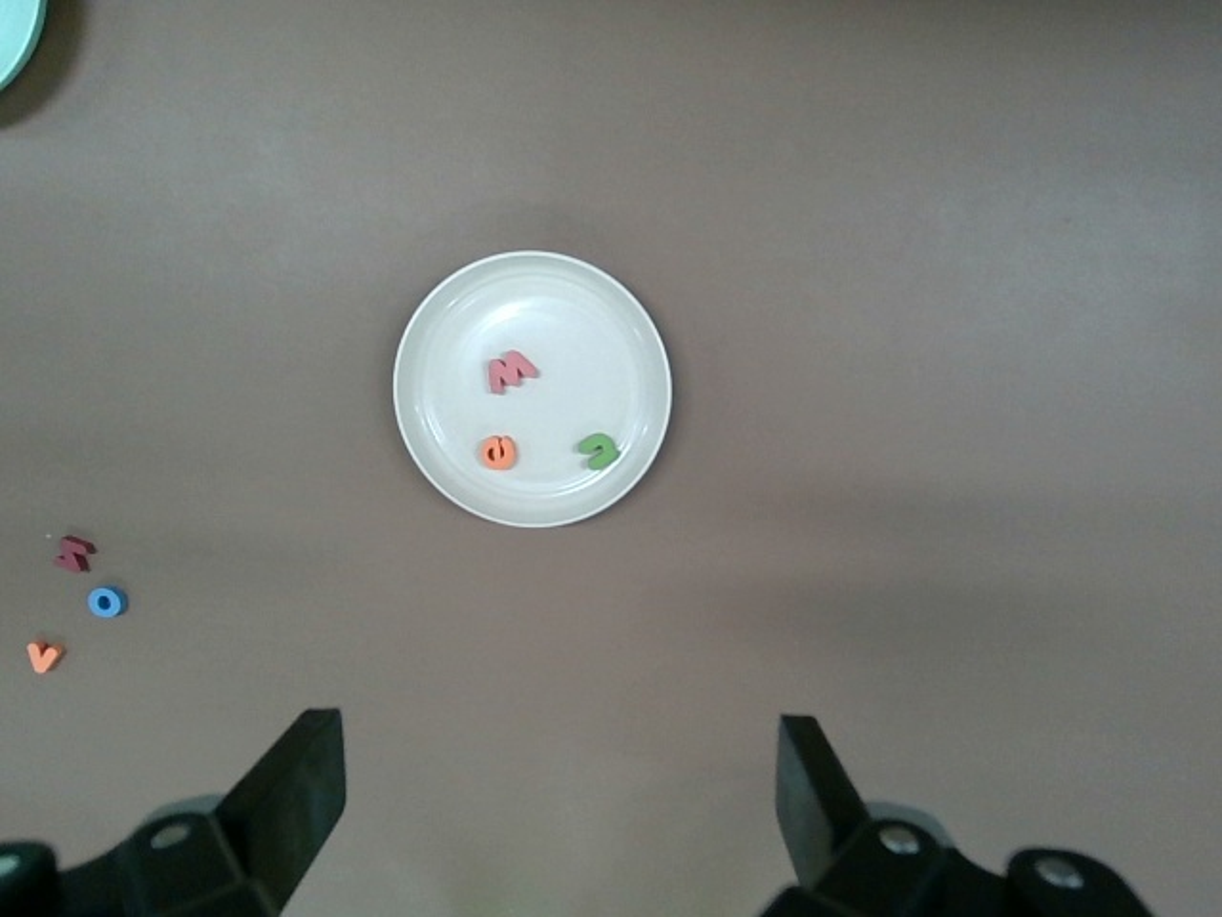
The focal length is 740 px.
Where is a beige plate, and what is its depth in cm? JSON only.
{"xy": [430, 411], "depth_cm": 54.7}
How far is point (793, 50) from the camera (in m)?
0.510
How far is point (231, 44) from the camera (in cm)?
50.8
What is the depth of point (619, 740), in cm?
61.0
